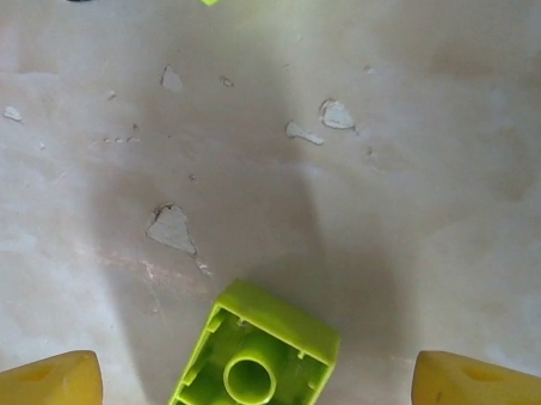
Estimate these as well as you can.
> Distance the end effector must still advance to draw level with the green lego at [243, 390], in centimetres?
Approx. 1.6 centimeters
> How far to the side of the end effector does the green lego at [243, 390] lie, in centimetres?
Left: 0.3 centimeters
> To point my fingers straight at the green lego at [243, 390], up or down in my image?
Down
